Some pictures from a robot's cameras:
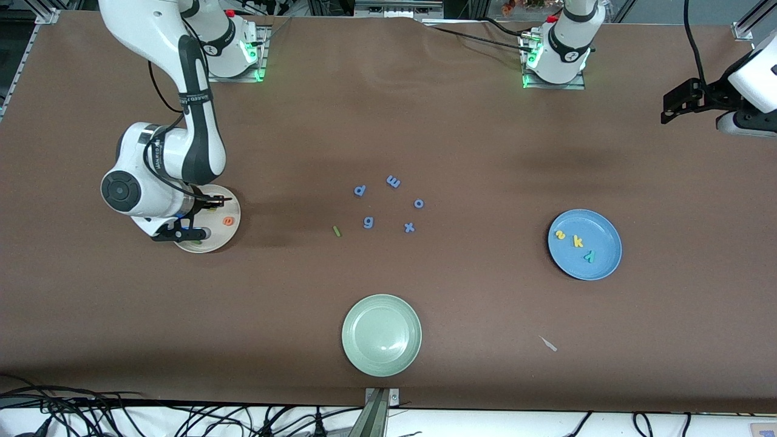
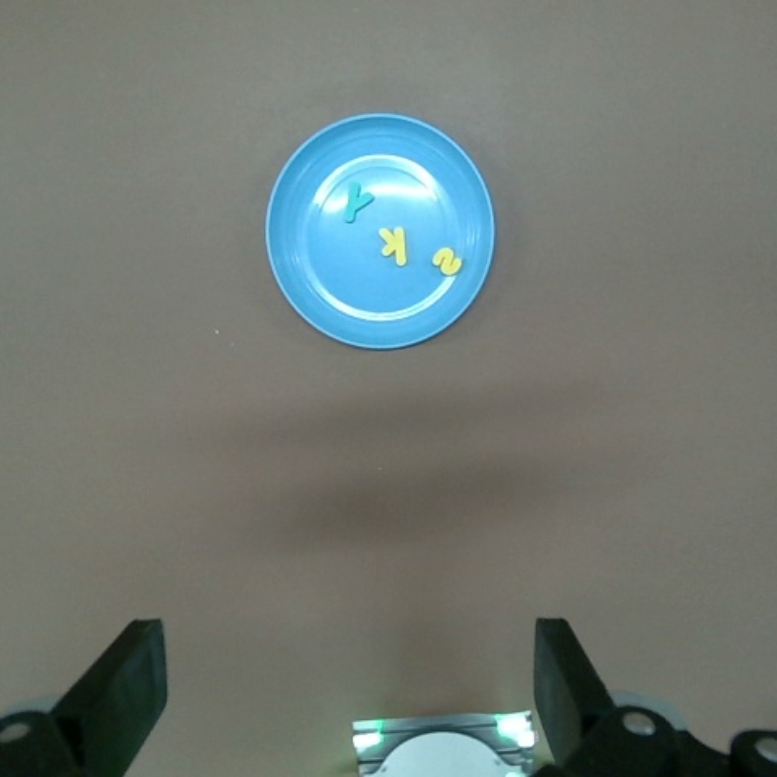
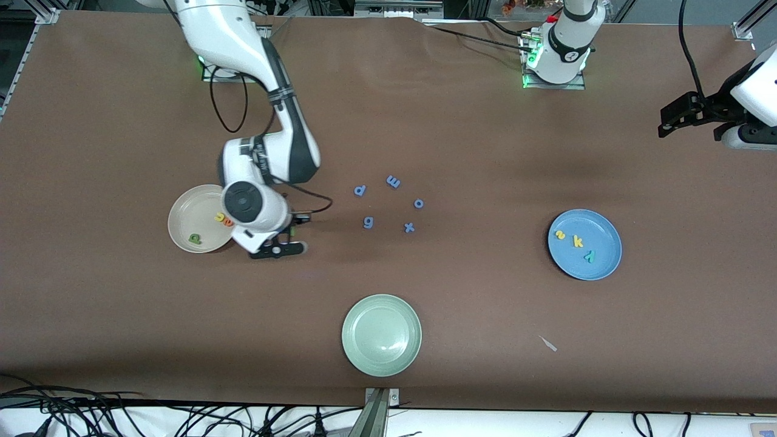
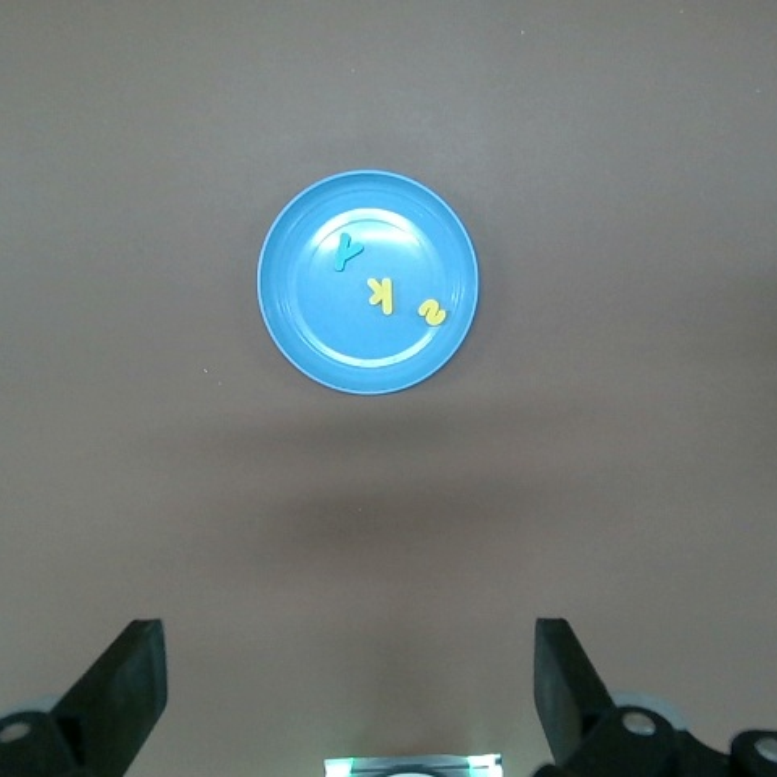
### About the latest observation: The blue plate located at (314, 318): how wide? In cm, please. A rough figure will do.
20

